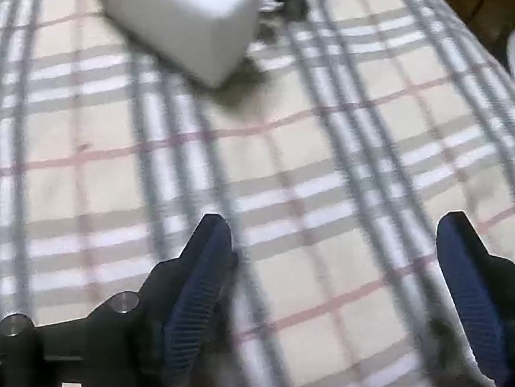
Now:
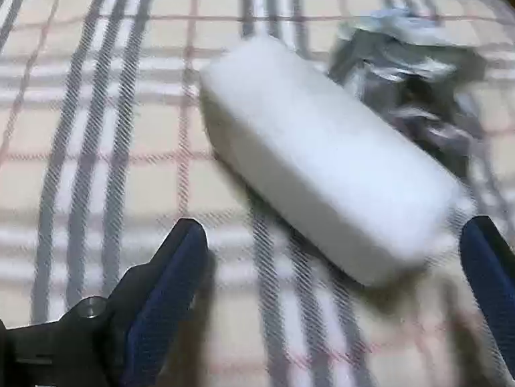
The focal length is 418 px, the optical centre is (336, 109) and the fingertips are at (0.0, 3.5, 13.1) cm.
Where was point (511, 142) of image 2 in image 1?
out of view
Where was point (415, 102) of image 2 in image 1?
out of view
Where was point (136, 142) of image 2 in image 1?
[44, 14]
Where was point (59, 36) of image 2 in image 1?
out of view
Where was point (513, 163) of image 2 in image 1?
[350, 10]
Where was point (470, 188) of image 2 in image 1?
[308, 24]
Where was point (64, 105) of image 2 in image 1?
out of view
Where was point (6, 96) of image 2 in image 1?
out of view
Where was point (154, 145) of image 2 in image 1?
[58, 14]
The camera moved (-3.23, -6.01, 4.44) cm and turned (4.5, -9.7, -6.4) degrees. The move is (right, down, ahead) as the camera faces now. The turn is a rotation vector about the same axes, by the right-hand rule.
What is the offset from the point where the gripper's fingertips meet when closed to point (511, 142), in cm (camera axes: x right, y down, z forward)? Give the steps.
Same point in image 1: out of view, so can't triangulate
Depth ≈ 19.5 cm
Right of the camera ≈ 8.7 cm
Down from the camera ≈ 1.7 cm
From the fingertips = (right, down, depth) - fingertips = (8.7, 1.7, 19.5) - (0.0, 3.5, 13.1) = (8.7, -1.8, 6.4) cm
Between the fingers? no
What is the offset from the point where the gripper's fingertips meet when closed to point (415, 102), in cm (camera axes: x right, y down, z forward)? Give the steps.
Same point in image 1: out of view, so can't triangulate
Depth ≈ 14.2 cm
Right of the camera = (x - centre x) · depth / focal length = (415 - 336) · 14.2 / 418 = 2.7 cm
Down from the camera = (y - centre y) · depth / focal length = (102 - 109) · 14.2 / 418 = -0.2 cm
From the fingertips = (right, down, depth) - fingertips = (2.7, -0.2, 14.2) - (0.0, 3.5, 13.1) = (2.7, -3.7, 1.1) cm
Between the fingers? no
